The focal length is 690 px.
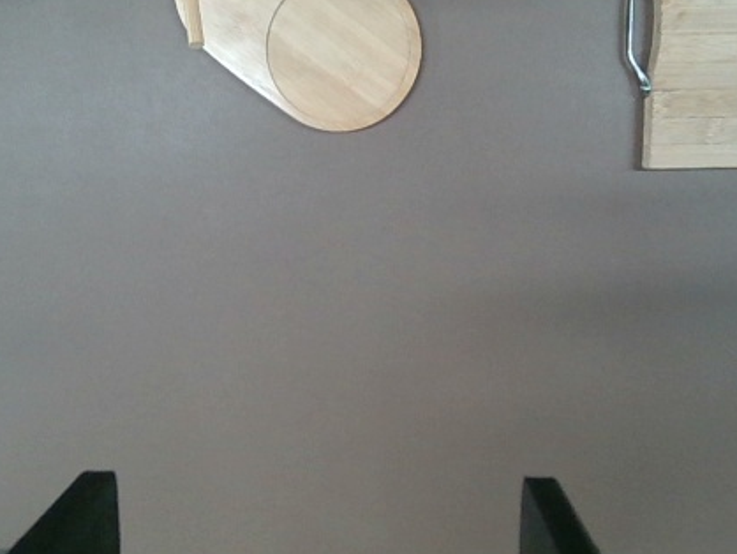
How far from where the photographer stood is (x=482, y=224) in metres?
0.601

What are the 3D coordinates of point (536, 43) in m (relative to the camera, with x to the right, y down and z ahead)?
(0.142, -0.197, 0.571)

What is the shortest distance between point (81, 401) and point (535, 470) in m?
0.427

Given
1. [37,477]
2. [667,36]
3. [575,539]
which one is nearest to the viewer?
[575,539]

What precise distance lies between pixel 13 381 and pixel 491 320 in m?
0.442

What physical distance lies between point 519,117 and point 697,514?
1.351 feet

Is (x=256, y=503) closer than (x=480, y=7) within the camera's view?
No

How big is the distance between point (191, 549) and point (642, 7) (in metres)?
0.637

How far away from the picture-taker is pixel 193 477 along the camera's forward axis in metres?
0.647

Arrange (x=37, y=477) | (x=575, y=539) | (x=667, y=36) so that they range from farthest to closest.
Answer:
(x=37, y=477) → (x=667, y=36) → (x=575, y=539)

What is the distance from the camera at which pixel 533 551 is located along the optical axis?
14.5 cm

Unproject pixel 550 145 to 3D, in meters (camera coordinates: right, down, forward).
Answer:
(0.157, -0.114, 0.587)

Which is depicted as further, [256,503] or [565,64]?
[256,503]

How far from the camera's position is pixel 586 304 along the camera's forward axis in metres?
0.615

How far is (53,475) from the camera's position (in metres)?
0.647

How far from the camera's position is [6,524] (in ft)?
2.153

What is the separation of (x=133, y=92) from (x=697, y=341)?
54.7 centimetres

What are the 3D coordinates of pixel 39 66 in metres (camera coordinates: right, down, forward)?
(-0.282, -0.181, 0.575)

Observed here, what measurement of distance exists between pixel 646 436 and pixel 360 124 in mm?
389

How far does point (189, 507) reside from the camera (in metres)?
0.653

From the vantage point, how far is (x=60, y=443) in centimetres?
64.1

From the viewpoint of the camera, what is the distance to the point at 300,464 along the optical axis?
64.4 cm
